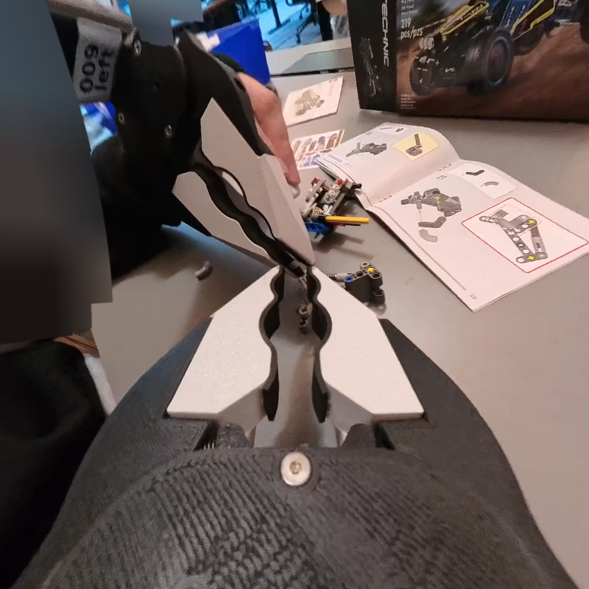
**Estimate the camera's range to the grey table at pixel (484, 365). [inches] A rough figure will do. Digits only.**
6

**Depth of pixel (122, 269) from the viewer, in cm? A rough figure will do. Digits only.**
32

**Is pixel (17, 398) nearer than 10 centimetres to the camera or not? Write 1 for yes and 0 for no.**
0

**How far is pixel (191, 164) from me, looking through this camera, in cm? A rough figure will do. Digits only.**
17

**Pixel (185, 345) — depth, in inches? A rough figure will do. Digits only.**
3

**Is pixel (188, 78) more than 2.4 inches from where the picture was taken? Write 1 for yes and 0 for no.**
1

